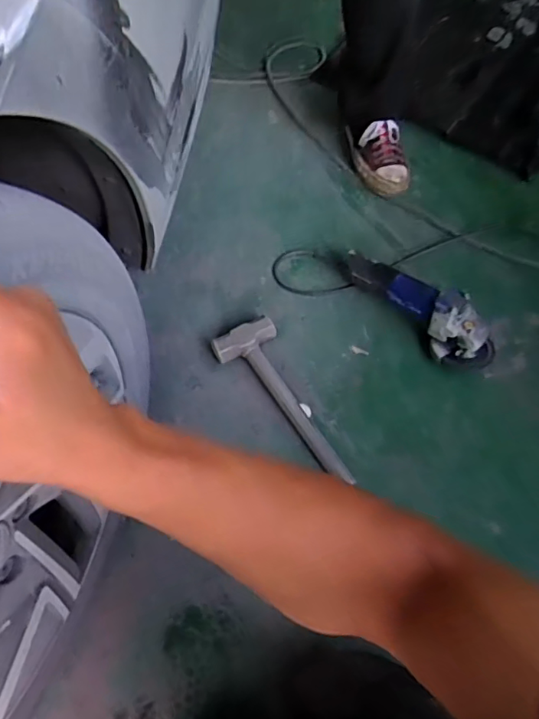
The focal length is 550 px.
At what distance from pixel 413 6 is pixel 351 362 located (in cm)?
61.0

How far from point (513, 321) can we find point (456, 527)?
1.198 ft

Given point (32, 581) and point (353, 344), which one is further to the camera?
point (353, 344)

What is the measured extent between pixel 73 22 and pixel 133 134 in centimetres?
13.5

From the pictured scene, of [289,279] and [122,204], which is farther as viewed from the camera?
[289,279]

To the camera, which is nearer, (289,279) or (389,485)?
(389,485)

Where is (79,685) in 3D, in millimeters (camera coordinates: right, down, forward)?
(-250, 429, 725)

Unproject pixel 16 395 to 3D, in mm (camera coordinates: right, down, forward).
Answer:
(-104, 15, 225)

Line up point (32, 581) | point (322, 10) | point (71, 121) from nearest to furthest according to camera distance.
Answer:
point (71, 121), point (32, 581), point (322, 10)

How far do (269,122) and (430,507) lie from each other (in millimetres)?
821

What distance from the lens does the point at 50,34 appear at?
0.34m

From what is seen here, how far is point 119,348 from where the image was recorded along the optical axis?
628mm

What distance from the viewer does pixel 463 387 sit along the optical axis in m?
0.92

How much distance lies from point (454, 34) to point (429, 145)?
0.29m

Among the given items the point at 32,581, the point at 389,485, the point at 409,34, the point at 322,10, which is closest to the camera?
the point at 32,581

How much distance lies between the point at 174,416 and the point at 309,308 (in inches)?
12.49

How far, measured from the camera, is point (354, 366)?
94.1 cm

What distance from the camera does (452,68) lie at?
1.20 metres

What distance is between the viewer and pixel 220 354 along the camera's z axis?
931 millimetres

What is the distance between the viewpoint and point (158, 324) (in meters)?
0.95

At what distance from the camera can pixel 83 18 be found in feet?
1.20

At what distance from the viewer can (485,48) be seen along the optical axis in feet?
3.86

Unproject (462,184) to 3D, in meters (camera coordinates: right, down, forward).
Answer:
(0.384, -0.349, 1.098)
